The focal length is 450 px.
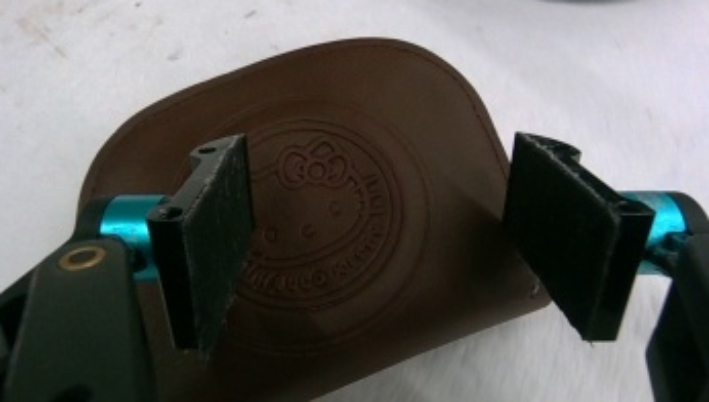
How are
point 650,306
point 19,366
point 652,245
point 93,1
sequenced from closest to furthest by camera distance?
point 19,366 → point 652,245 → point 650,306 → point 93,1

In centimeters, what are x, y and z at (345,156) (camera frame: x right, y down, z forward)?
(-0.2, -1.1, 11.2)

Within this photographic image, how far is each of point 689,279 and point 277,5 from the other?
0.504ft

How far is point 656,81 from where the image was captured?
0.506 feet

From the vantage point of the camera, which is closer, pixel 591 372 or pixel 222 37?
pixel 591 372

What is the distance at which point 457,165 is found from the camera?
4.47 inches

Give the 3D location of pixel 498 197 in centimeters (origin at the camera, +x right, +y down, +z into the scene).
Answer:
(3.6, -0.1, 11.2)

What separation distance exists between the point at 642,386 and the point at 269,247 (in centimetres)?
9.9

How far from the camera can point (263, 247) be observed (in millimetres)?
104

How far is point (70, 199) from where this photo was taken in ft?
0.434

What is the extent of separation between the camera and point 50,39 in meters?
0.159

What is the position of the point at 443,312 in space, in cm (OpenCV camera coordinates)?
(2.0, 2.5, 10.0)

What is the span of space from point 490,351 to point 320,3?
134mm

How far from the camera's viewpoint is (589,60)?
0.157m

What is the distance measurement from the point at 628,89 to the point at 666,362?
11.5cm

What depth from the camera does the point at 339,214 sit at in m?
0.106

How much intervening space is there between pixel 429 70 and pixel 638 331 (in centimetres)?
8.9

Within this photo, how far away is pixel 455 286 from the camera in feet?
0.334

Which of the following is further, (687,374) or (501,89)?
(501,89)

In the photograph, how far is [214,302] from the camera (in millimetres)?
79

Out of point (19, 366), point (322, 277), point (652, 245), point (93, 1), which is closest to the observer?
point (19, 366)

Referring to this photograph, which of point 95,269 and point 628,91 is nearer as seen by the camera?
point 95,269
